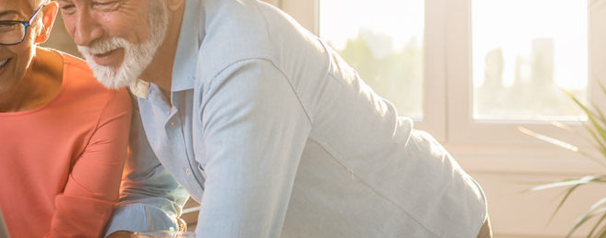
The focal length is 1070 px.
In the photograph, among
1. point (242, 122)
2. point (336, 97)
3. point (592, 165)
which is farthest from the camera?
point (592, 165)

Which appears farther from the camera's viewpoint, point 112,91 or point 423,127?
point 423,127

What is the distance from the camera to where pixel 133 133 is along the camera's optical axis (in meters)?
1.65

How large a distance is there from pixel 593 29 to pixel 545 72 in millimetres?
205

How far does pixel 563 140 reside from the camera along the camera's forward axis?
3487 mm

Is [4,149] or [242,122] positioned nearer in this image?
[242,122]

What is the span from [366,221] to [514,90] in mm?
2101

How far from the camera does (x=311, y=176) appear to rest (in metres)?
1.51

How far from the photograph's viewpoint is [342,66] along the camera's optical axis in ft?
5.05

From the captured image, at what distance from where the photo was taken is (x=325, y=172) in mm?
1509

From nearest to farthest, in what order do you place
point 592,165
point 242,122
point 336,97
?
point 242,122 < point 336,97 < point 592,165

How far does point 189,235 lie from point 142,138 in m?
0.47

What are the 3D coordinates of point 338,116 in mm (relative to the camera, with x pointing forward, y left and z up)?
(1479, -48, 4)

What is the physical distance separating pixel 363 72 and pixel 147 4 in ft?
7.66

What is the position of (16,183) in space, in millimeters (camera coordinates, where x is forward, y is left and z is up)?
(1587, 431, -98)

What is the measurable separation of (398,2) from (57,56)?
6.95 feet

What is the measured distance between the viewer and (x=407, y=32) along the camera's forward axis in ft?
12.0

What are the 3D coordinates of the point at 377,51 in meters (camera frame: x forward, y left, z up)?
(3.68, -0.25, 0.23)

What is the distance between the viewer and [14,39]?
1567 millimetres

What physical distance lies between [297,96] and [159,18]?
228 millimetres

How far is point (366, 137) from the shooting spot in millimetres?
1537

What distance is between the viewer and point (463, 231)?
1.69m

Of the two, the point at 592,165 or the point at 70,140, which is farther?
the point at 592,165
